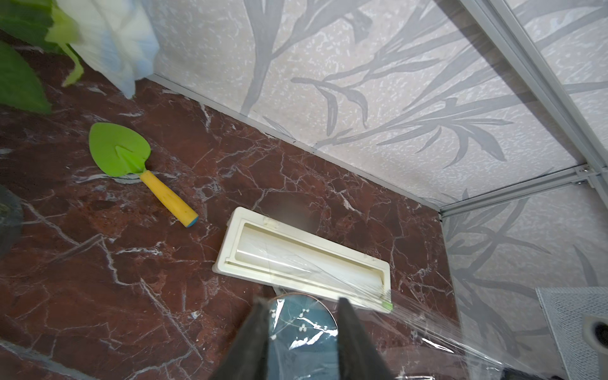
- Does the yellow handle lie left or right of the jaws?
- Left.
- Tell me how much farther the gripper must advance to line up with the yellow handle. Round it.
- Around 0.23 m.
